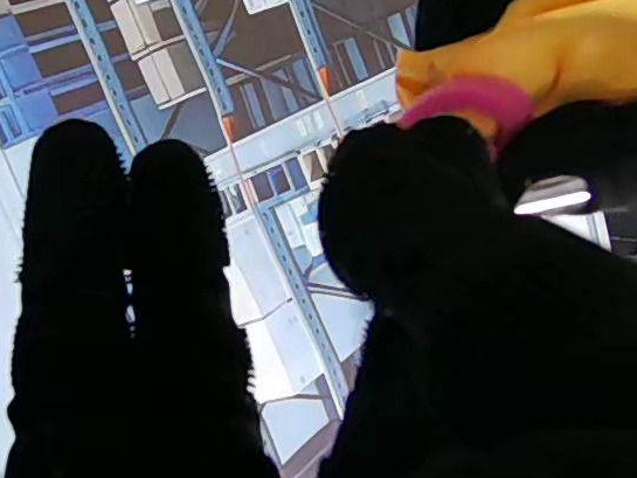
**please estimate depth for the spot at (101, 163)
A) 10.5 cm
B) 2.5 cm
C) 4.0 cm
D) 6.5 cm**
A) 10.5 cm

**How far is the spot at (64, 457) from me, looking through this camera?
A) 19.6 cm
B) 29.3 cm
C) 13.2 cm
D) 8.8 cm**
D) 8.8 cm

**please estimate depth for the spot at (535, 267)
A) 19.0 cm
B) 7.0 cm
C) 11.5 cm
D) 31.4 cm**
B) 7.0 cm

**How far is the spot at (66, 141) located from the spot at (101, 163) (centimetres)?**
0.7 cm

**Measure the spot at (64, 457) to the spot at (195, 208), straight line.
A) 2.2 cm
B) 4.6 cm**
B) 4.6 cm

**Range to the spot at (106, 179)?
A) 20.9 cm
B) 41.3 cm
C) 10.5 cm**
C) 10.5 cm

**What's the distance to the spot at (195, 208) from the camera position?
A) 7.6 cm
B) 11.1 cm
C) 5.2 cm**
B) 11.1 cm

